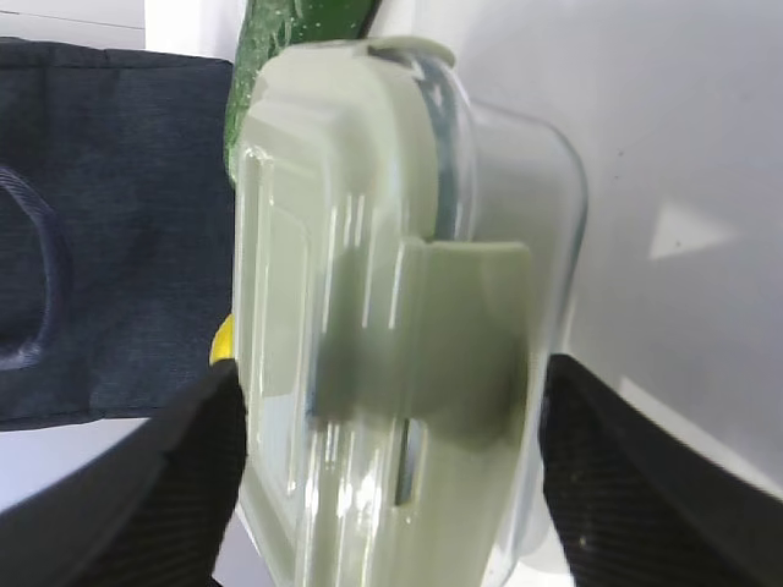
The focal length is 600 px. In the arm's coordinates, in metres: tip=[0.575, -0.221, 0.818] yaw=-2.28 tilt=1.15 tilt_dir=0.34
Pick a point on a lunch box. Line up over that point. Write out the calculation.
Lunch box: at (368, 344)
Where the gripper would land: (388, 397)
Offset right in the picture ≈ 0.009 m, ignoring height (the point only appears left of the landing spot because of the viewpoint)
Offset up in the picture ≈ 0.012 m
Picture right, in the arm's axes = (cos(yaw), sin(yaw)) = (cos(-2.28), sin(-2.28)) = (-0.651, -0.759)
Picture up, in the arm's axes = (-sin(yaw), cos(yaw)) = (0.759, -0.651)
Move = offset right × picture right + offset up × picture up = 0.009 × (-0.651, -0.759) + 0.012 × (0.759, -0.651) = (0.003, -0.015) m
New position = tip + move = (0.575, -0.221) + (0.003, -0.015) = (0.578, -0.236) m
Length of the move = √(0.003² + (-0.015)²) = 0.015 m
Lined up already (within 0.02 m)? 0.015 < 0.02, so yes
